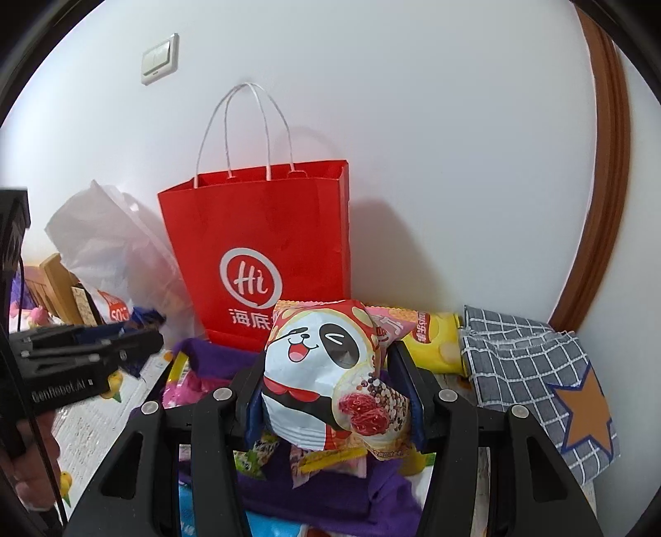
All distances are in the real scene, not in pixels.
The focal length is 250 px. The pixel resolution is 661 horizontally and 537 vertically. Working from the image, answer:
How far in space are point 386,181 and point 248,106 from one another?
233 millimetres

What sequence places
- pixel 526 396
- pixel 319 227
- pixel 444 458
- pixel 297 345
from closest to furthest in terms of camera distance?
pixel 444 458 → pixel 297 345 → pixel 319 227 → pixel 526 396

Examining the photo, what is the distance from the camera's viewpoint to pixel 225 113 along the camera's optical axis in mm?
293

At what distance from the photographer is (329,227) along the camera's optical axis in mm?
230

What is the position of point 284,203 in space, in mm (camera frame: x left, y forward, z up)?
(47, 224, 72)

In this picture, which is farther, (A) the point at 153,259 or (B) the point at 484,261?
(B) the point at 484,261

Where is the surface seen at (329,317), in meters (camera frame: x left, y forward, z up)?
(0.002, 0.084, -0.012)

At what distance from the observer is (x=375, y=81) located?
0.26 m

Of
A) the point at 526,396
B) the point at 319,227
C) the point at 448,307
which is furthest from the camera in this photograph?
the point at 448,307

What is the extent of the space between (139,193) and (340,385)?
1.762ft

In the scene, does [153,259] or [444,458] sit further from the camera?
[153,259]

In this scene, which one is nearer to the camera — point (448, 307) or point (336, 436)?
point (336, 436)

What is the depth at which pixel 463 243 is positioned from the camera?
1.195 ft

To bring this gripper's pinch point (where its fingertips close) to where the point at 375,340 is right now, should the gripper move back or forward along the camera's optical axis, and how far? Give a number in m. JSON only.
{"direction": "back", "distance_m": 0.044}

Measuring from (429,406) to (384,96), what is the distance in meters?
0.35

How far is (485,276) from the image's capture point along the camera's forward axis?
38.7 centimetres

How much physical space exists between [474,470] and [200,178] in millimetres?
406

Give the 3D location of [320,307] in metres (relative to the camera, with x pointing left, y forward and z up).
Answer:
(0.005, 0.090, -0.009)

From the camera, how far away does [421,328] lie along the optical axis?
1.185ft

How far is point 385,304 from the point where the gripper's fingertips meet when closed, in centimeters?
31.8

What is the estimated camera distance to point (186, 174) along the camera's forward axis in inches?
13.79

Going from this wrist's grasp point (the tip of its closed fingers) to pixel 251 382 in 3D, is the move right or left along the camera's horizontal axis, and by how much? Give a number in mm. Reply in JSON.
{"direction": "left", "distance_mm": 30}

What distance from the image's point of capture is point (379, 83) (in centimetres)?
26.0

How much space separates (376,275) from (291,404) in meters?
0.35

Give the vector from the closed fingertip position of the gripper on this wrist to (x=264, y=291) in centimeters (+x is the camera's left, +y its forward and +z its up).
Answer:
(8.4, 16.2, 2.4)

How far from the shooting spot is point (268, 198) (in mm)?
223

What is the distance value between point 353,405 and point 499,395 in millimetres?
295
